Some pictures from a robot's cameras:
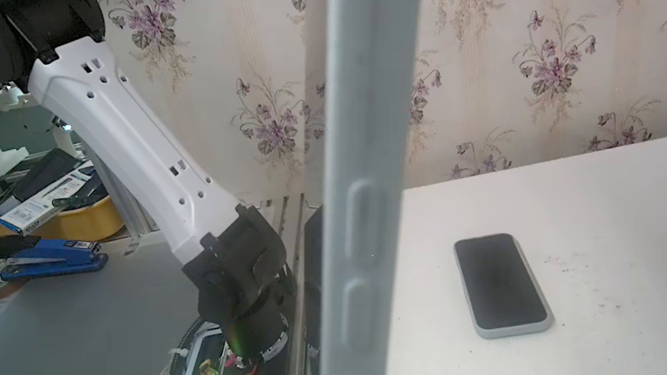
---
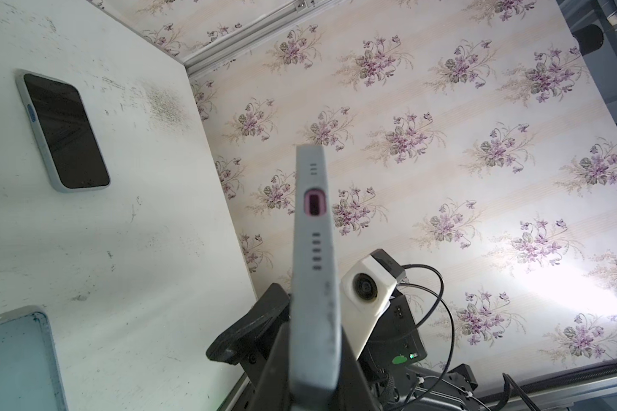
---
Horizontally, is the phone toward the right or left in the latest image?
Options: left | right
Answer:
left
